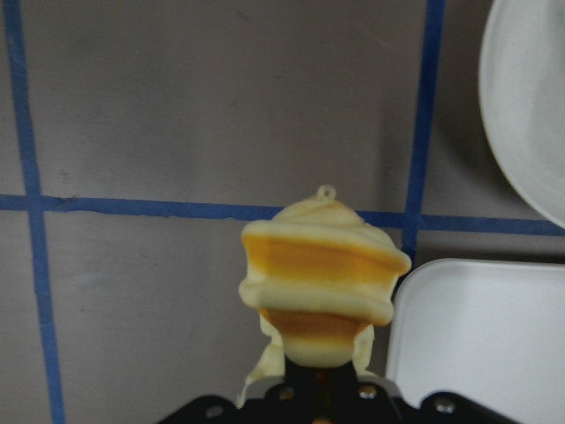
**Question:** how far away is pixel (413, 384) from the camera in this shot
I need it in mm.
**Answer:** 284mm.

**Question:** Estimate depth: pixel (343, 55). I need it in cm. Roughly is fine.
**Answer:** 24cm.

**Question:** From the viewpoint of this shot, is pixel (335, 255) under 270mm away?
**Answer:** Yes.

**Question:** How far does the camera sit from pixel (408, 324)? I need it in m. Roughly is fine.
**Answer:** 0.27m.

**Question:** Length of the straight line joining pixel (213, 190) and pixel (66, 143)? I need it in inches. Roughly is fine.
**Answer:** 4in.

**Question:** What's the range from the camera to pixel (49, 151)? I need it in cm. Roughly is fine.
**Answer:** 25cm.

